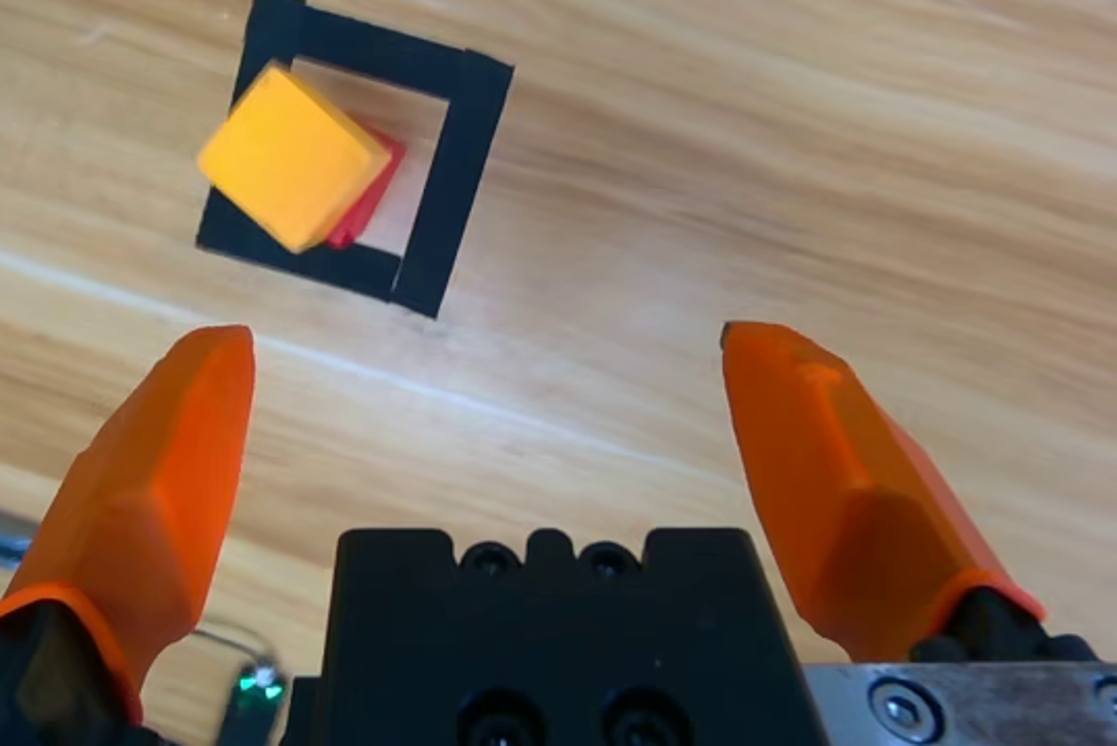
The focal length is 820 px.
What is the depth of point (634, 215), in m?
0.31
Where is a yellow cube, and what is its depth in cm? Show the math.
Pixel: (287, 158)
Endpoints: (233, 113), (347, 207)
Apparent size = √((347 - 233)² + (207 - 113)²) = 148 px
True size ≈ 4.3 cm
Distance = focal length · true size / apparent size = 820 · 4.3 / 148 = 23.8 cm
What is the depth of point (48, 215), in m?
0.33
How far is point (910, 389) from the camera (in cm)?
31.9
